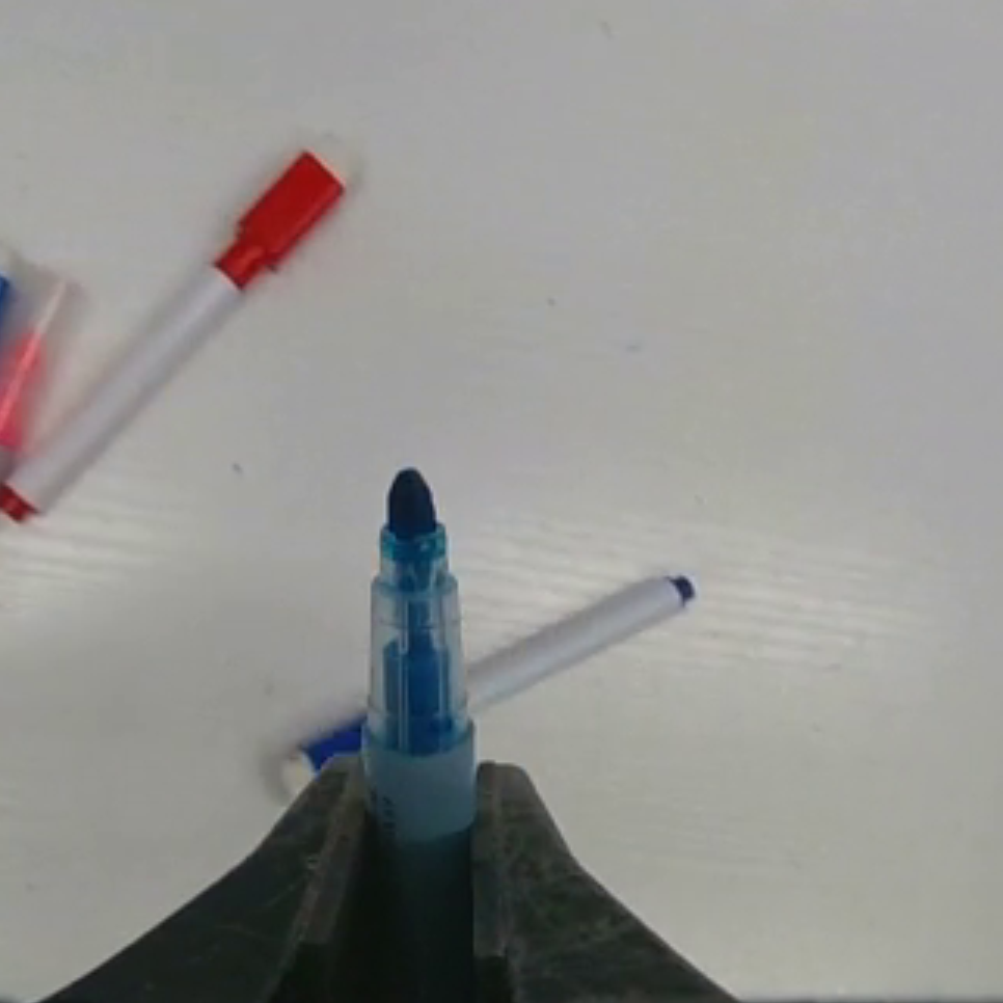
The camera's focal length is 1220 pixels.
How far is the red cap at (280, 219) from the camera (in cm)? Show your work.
Real size ≈ 3.3 cm
Edge pixels: (229, 275), (328, 167)
Size in pixels = √((328 − 229)² + (275 − 167)²) = 147 px
Depth = focal length × real size ÷ size in pixels = 1220 × 3.3 ÷ 147 = 27.4 cm
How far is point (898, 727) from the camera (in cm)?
32.8
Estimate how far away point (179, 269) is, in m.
0.275
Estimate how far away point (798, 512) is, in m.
0.318
